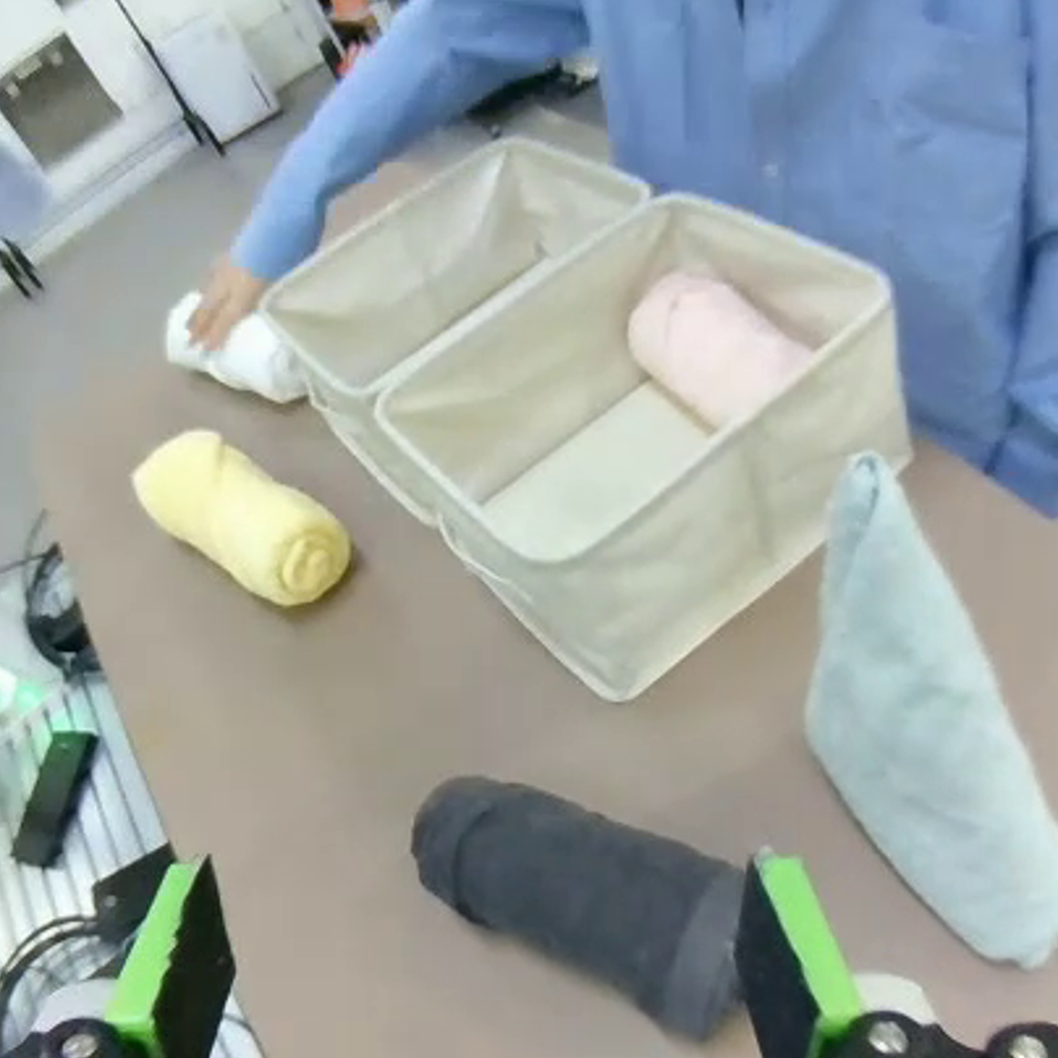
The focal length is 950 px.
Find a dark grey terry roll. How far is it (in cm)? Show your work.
Location: (580, 896)
Edges: (555, 963), (613, 822)
Size in the image = sqrt((613 - 555)**2 + (963 - 822)**2) = 152 px
Real size ~ 7.9 cm
Distance = focal length * real size / size in the image = 950 * 7.9 / 152 = 49.4 cm
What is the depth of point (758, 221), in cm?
57.6
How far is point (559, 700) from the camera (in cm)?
60.3
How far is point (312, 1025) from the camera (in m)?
0.54
